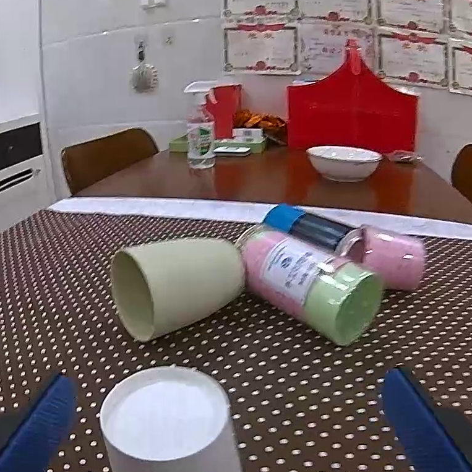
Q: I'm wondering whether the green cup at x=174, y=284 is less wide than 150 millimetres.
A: yes
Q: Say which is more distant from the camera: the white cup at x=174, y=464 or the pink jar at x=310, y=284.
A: pink jar
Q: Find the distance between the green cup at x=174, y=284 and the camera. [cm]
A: 29.3
